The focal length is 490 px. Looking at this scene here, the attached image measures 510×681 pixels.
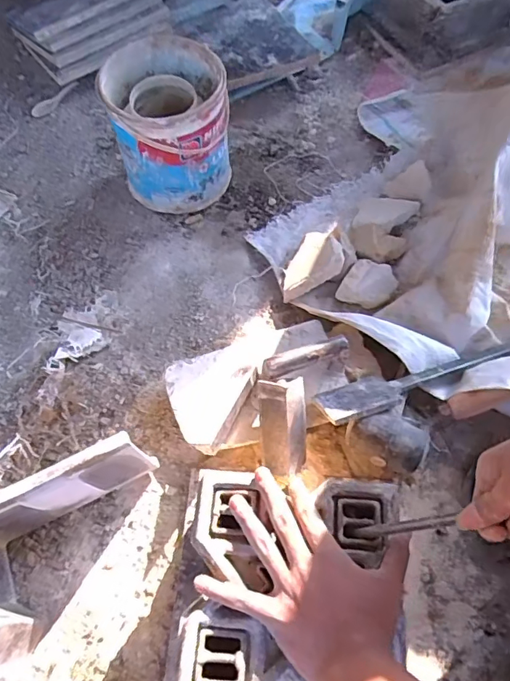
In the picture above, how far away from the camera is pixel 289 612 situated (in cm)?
40.9

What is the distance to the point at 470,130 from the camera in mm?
759

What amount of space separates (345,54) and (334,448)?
0.824 meters

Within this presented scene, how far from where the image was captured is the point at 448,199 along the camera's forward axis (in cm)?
77.9

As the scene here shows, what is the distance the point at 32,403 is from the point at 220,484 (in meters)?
0.307

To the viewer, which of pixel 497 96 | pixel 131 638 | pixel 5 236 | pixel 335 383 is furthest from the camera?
pixel 5 236

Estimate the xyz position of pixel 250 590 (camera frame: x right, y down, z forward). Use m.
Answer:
(-0.004, 0.220, 0.430)

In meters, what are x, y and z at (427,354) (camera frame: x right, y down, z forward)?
(0.227, 0.018, 0.638)

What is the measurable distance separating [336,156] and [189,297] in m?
0.392

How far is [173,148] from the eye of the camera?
688mm

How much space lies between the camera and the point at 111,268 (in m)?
0.771

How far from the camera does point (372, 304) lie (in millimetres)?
717

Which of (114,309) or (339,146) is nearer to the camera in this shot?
(114,309)

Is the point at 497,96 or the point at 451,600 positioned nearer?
the point at 451,600

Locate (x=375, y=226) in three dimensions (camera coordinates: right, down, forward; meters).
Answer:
(0.183, -0.173, 0.735)

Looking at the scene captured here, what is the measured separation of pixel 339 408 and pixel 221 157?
43.4 centimetres

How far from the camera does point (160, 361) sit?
0.693 metres

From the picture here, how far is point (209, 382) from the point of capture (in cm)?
63.0

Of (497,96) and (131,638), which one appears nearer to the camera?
(131,638)

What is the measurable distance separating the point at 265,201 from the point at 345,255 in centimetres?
19.0

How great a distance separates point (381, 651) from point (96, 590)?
342 mm

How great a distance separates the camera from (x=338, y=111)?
0.919 meters

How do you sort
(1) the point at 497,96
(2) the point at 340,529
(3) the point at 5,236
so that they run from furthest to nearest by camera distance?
(3) the point at 5,236 → (1) the point at 497,96 → (2) the point at 340,529
